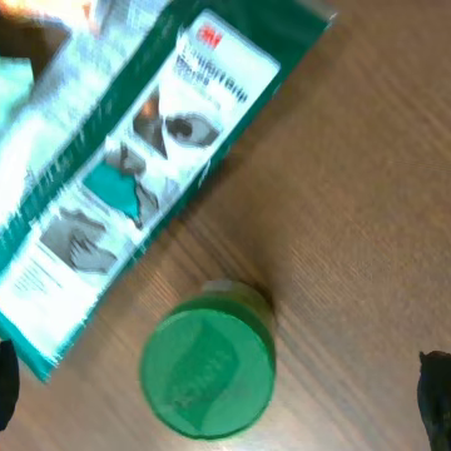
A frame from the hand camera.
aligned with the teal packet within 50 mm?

no

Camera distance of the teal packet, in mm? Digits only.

265

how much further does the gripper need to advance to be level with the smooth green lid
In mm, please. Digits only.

68

